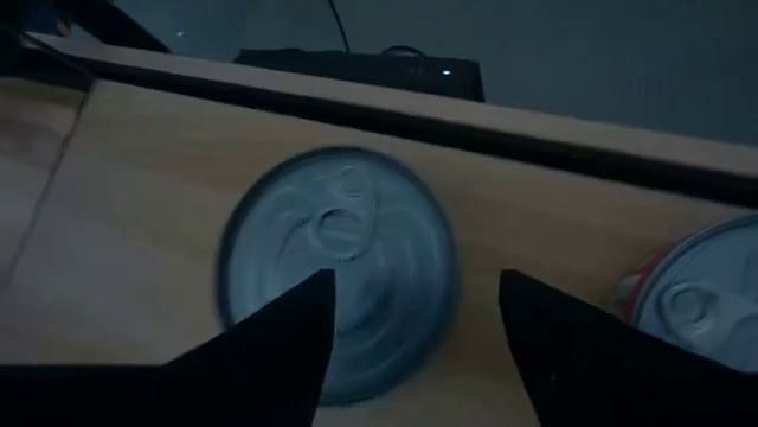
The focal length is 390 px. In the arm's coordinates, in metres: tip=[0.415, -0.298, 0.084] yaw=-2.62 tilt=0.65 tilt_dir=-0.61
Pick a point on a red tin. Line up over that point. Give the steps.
Red tin: at (699, 305)
Where the gripper would land: (428, 284)
Error right in the image ≈ 0.073 m
Error up in the image ≈ -0.006 m
Image right, in the arm's axes = (cos(yaw), sin(yaw)) = (cos(-2.62), sin(-2.62)) = (-0.867, -0.498)
Image up, in the arm's axes = (-sin(yaw), cos(yaw)) = (0.498, -0.867)
Move = error right · image right + error up · image up = 0.073 · (-0.867, -0.498) + (-0.006) · (0.498, -0.867) = (-0.066, -0.031) m
Goal = tip + move = (0.415, -0.298) + (-0.066, -0.031) = (0.349, -0.329) m
Distance to move = √((-0.066)² + (-0.031)²) = 0.073 m
Lined up before moving (within 0.02 m)? 0.073 ≥ 0.02, so no
